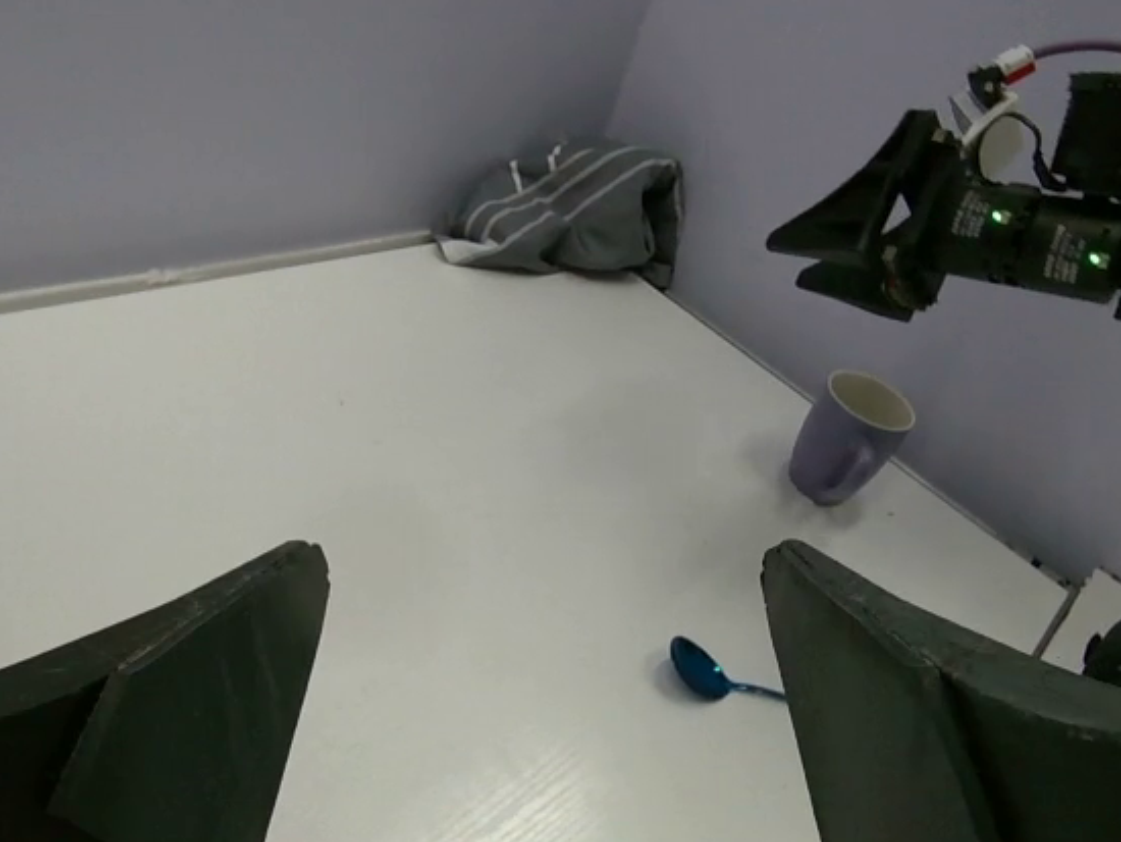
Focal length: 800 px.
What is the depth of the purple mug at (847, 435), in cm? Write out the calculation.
Actual size: about 12.1 cm
Endpoints: (805, 496), (883, 384)
Size in the image = sqrt((883 - 805)^2 + (496 - 384)^2) = 136 px
Distance = focal length * actual size / size in the image = 800 * 12.1 / 136 = 71.2 cm
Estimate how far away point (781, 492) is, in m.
0.71
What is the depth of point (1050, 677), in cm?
8.0
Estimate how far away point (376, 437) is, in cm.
60.6
